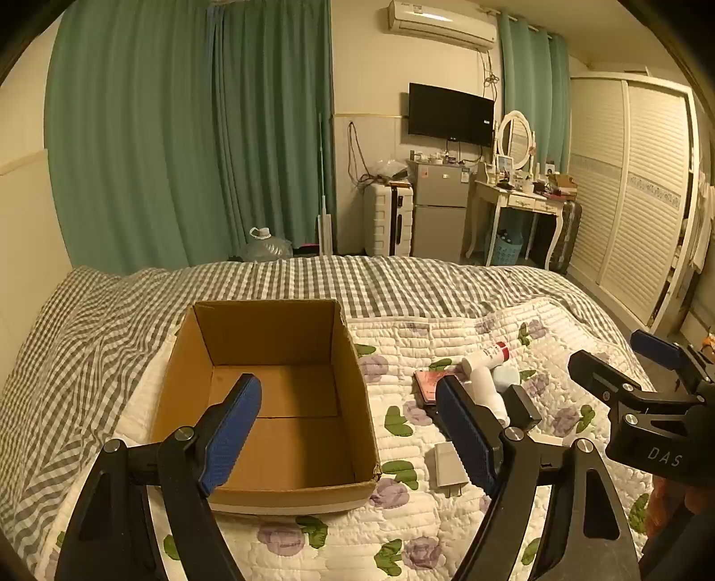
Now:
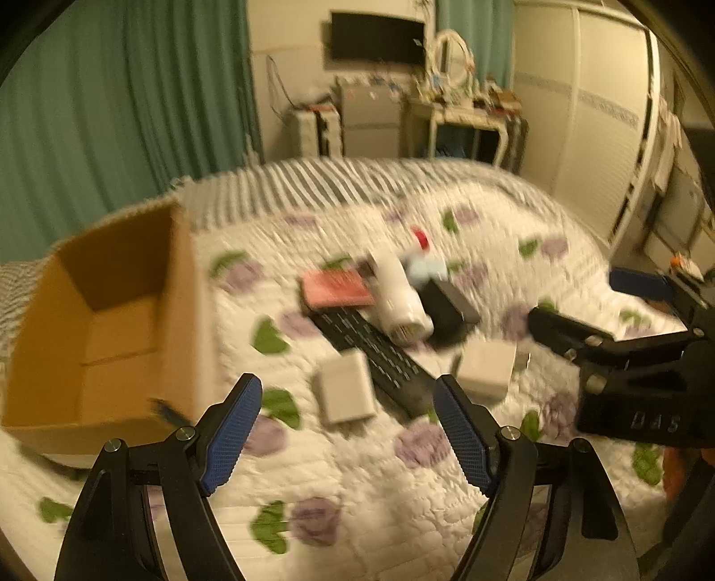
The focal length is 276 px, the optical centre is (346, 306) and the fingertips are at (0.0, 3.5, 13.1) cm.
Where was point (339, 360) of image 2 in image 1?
[446, 443]
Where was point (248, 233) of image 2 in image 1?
[375, 330]
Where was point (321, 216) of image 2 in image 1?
[432, 323]
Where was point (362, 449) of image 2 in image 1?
[458, 505]
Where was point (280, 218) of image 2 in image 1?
[402, 322]
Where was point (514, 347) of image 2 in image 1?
[561, 439]
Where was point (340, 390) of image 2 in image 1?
[447, 465]
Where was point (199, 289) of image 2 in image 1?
[362, 377]
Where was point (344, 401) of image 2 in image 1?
[450, 473]
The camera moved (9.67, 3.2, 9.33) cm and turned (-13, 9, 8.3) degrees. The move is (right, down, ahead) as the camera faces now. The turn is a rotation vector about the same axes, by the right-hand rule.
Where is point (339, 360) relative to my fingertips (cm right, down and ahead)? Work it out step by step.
In image 1: (446, 443)
Lens distortion: too large to triangulate
Depth by eye ≈ 22.1 cm
Right of the camera = (x - centre x) · depth / focal length = (339 - 346) · 22.1 / 276 = -0.6 cm
Down from the camera = (y - centre y) · depth / focal length = (360 - 306) · 22.1 / 276 = 4.3 cm
Offset = (right, down, depth) - fingertips = (-0.6, 4.3, 22.1) - (0.0, 3.5, 13.1) = (-0.6, 0.8, 9.0) cm
Is that point where the fingertips would close? no
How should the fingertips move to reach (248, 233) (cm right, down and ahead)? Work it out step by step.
In image 1: (375, 330)
Lens distortion: too large to triangulate
Depth by eye ≈ 31.5 cm
Right of the camera ≈ -11.9 cm
Down from the camera ≈ -8.9 cm
Offset = (right, down, depth) - fingertips = (-11.9, -8.9, 31.5) - (0.0, 3.5, 13.1) = (-11.9, -12.4, 18.4) cm
Is that point where the fingertips would close? no
